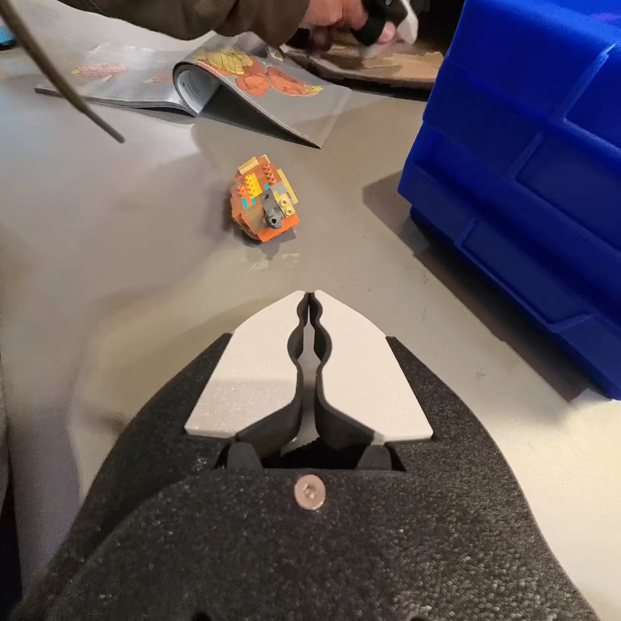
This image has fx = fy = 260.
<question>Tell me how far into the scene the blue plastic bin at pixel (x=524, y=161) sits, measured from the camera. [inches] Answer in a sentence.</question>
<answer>The distance from the camera to the blue plastic bin at pixel (x=524, y=161) is 4.9 in.</answer>
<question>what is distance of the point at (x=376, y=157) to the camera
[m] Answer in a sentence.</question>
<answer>The point at (x=376, y=157) lies at roughly 0.263 m from the camera.</answer>
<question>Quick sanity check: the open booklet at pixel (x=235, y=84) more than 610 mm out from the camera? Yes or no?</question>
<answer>No</answer>
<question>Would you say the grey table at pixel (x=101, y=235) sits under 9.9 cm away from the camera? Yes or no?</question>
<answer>No</answer>
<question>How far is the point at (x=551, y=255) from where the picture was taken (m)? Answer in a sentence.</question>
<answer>In camera coordinates, the point at (x=551, y=255) has a depth of 0.139 m.</answer>
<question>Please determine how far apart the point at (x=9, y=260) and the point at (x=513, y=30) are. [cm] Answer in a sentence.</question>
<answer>The distance separating the point at (x=9, y=260) and the point at (x=513, y=30) is roughly 32.8 cm.</answer>
